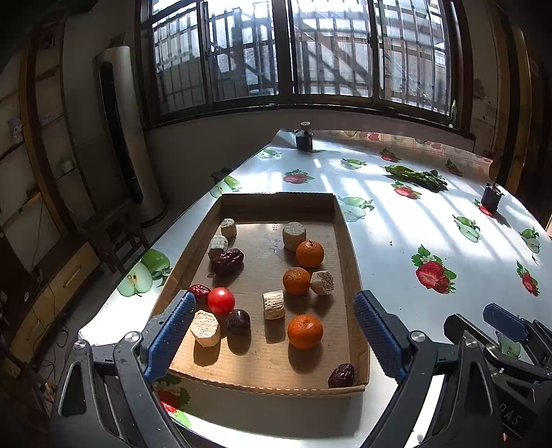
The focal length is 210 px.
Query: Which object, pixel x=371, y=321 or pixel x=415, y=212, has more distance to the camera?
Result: Pixel x=415, y=212.
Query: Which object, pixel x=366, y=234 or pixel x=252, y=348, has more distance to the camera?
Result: Pixel x=366, y=234.
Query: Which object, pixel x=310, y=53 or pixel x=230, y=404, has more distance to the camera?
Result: Pixel x=310, y=53.
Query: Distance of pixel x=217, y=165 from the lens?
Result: About 157.8 cm.
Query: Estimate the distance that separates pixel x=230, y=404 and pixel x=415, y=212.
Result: About 42.3 cm.
